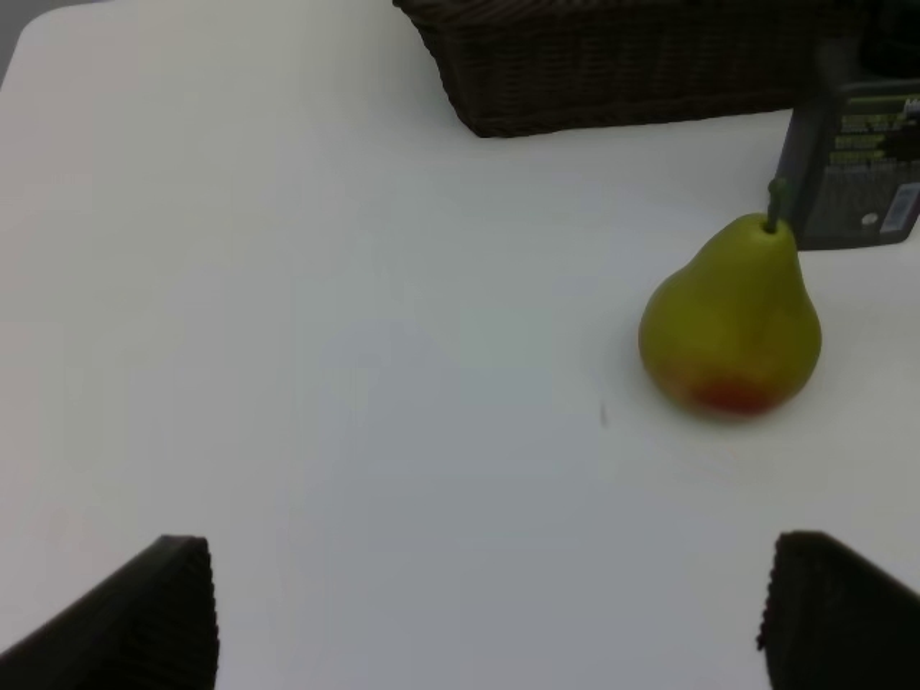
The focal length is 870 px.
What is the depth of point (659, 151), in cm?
47.6
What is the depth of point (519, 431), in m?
0.37
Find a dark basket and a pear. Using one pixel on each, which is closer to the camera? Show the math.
Dark basket: at (528, 65), depth ≈ 45.3 cm
Pear: at (729, 331), depth ≈ 32.9 cm
Comparison: 32.9 < 45.3
Answer: pear
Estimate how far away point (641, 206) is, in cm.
44.9
